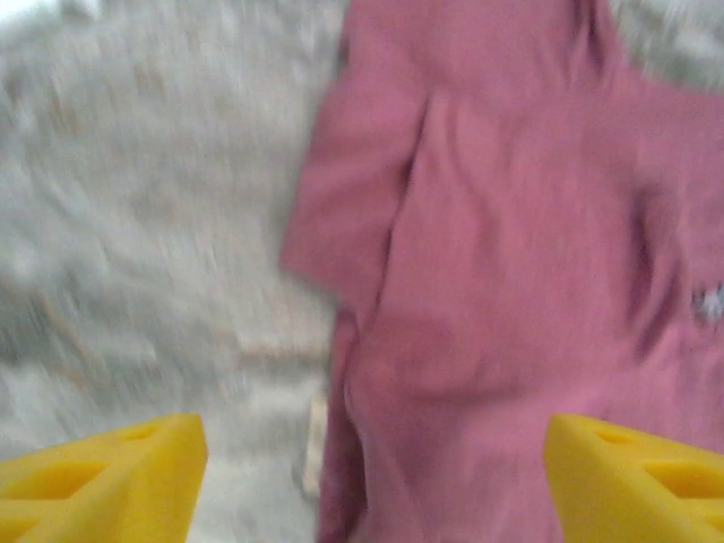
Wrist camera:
Measured from the camera, the spot at column 126, row 256 is 210 millimeters away.
The photo places the spot at column 103, row 125 at a depth of 223 millimeters.
The segment joining the spot at column 9, row 135 and the spot at column 103, row 125 has a length of 43 millimeters.
The spot at column 170, row 377 is at a depth of 200 millimeters.
The spot at column 668, row 354 is at a depth of 236 millimeters.
Measured from the camera, the spot at column 9, row 135 is 215 millimeters away.
When the spot at column 519, row 413 and the spot at column 22, row 480 are compared by camera distance, the farther is the spot at column 519, row 413.
The actual distance between the spot at column 126, row 256 and the spot at column 519, row 413 is close to 205 millimeters.
